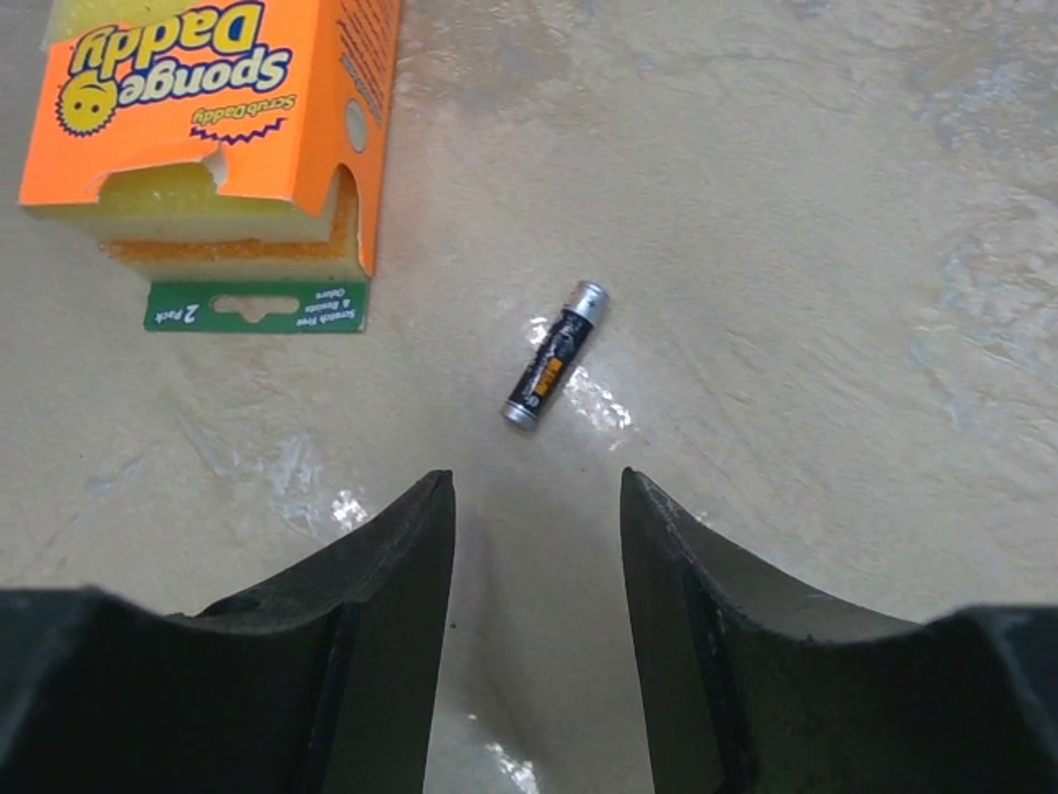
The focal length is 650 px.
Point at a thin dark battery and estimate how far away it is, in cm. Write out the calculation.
Pixel: (586, 306)
Edge pixels: (516, 424), (597, 286)
Size in the image = sqrt((597 - 516)^2 + (424 - 286)^2) = 160 px
True size: about 4.2 cm
Distance from the camera = focal length * true size / size in the image = 650 * 4.2 / 160 = 17.1 cm
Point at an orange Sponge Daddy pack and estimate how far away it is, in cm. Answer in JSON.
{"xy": [210, 136], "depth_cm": 14.7}
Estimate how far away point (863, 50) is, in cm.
18.7
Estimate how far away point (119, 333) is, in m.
0.194
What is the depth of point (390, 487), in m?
0.176
